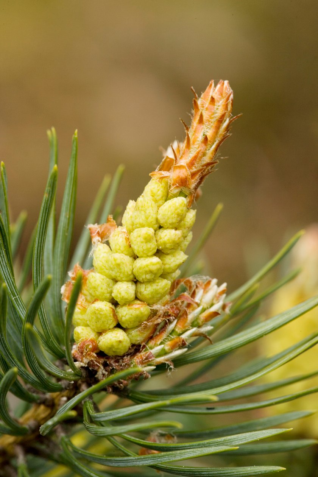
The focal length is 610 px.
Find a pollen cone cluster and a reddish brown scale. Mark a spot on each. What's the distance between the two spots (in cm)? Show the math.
Pollen cone cluster: pixel (153, 251), depth ~ 9.4 cm
Reddish brown scale: pixel (102, 231), depth ~ 10.3 cm
Offset across the image ~ 0.9 cm
Depth offset = 10.3 - 9.4 = 0.9 cm
Distance = sqrt(offset across the image**2 + depth offset**2) = sqrt(0.9**2 + 0.9**2) = 1.3 cm
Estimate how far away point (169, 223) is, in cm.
9.4
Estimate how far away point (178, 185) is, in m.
0.09
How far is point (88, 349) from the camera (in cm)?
9.5
